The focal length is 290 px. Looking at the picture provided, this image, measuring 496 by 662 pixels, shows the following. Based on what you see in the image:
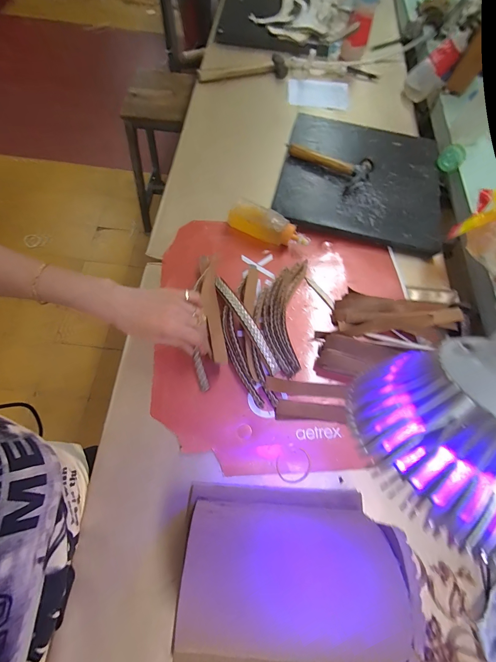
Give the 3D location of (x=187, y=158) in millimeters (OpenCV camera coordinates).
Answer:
(-117, -335, 567)

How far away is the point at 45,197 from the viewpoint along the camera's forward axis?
4.961 feet

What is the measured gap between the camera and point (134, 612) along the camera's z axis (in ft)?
1.02

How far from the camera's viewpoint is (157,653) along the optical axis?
301mm

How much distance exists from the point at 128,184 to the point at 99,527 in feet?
5.59

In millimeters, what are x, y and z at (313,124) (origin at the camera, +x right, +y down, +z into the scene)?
(142, -446, 630)

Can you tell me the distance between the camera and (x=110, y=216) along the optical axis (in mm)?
1399

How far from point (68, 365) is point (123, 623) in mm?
995

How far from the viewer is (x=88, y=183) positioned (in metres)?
1.55

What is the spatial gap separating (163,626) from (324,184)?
0.68 meters

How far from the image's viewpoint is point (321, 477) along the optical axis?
14.79 inches

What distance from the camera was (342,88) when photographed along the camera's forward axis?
28.30 inches

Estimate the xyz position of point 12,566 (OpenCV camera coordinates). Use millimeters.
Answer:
(-148, 148, 183)

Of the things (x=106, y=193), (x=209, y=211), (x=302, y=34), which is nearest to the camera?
(x=209, y=211)

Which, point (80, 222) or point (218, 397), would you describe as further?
point (80, 222)

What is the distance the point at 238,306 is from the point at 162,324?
12.6cm

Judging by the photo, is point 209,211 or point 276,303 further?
point 209,211

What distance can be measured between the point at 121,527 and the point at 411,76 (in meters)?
1.05

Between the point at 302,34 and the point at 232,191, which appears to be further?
the point at 302,34

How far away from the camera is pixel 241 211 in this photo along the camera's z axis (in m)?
0.48

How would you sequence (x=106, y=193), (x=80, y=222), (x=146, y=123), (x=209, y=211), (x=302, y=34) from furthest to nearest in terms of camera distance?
(x=106, y=193) → (x=80, y=222) → (x=146, y=123) → (x=302, y=34) → (x=209, y=211)

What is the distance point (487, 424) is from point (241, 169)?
605 millimetres

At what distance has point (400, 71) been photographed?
2.471 ft
